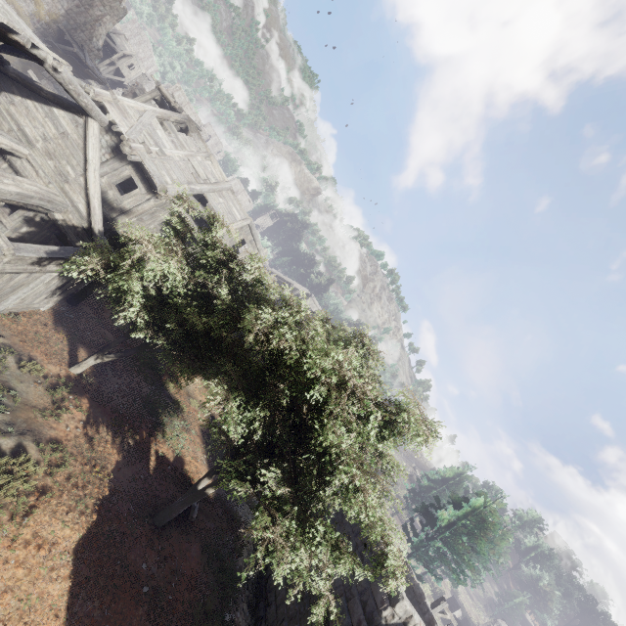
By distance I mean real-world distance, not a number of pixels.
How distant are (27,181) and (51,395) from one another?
681 centimetres

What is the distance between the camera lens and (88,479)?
27.6 ft

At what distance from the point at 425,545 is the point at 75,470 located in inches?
973

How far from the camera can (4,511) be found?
6.32 meters

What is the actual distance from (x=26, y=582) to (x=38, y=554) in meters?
0.50

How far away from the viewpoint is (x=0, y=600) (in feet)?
18.1

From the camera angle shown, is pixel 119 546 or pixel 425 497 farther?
pixel 425 497

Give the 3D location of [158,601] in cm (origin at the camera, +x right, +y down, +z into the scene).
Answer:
(-387, 724, 787)

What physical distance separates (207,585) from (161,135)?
19.5 meters

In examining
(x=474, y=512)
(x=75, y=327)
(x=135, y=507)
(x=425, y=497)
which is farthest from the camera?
(x=425, y=497)

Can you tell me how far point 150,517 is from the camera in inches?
360

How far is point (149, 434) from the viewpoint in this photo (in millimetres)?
11562

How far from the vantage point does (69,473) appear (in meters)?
8.05

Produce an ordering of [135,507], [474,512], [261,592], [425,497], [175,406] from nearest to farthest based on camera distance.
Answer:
[135,507] < [261,592] < [175,406] < [474,512] < [425,497]

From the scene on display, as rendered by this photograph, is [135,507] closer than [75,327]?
Yes

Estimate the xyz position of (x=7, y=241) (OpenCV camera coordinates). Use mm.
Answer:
(-7626, -1794, 7809)

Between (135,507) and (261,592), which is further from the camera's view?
(261,592)

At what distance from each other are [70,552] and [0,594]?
1332 millimetres

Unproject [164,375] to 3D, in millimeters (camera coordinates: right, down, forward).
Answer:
(-8048, 3373, 17000)

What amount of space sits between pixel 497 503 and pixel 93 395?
27.5 m

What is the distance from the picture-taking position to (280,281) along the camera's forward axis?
48156mm

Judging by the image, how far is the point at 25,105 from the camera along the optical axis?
1112 centimetres

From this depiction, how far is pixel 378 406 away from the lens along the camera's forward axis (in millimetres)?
7801
